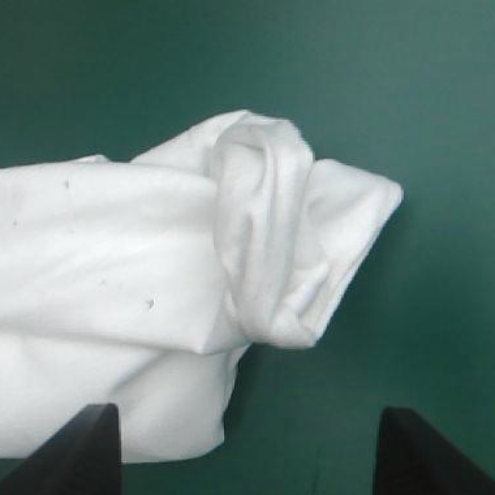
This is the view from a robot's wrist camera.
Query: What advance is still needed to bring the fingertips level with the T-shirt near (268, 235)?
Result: Approximately 0.054 metres.
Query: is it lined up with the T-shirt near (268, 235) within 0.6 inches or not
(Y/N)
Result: N
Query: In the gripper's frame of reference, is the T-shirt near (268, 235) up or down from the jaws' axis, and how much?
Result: 0.027 metres up.
